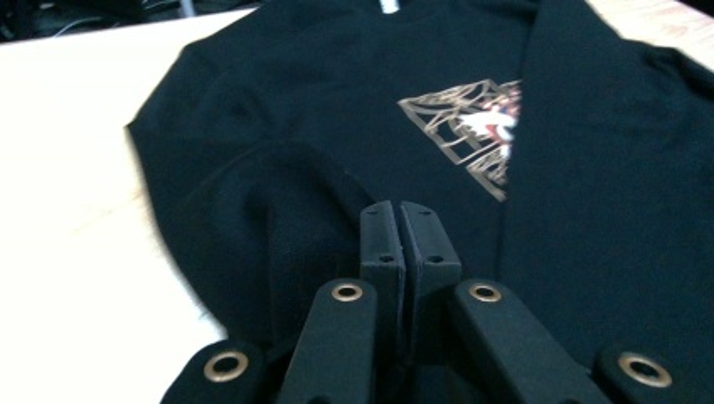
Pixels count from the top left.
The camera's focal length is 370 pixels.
Prompt: If you measured straight from the shirt @ (278, 127) to the spot at (654, 111) with a ruler, what would you get? Round it.
Response: The distance is about 12 inches.

Prompt: For this image, is the spot at (90, 165) less than 3.9 inches away from the camera?
Response: nope

Prompt: camera to the shirt @ (278, 127) distance pls
Round it.
Response: The depth is 10 inches.

Prompt: i need the depth for the spot at (654, 111)
Round it.
Response: 12 inches.

Prompt: How far off is the spot at (118, 66) from whoever took this picture? Round it.
Response: Approximately 11 inches.

Prompt: Give me the depth of the spot at (5, 202). Round it.
Response: Somewhere near 8 inches.

Prompt: which is deeper the spot at (692, 305) or the spot at (615, 169)
Response: That would be the spot at (615, 169).

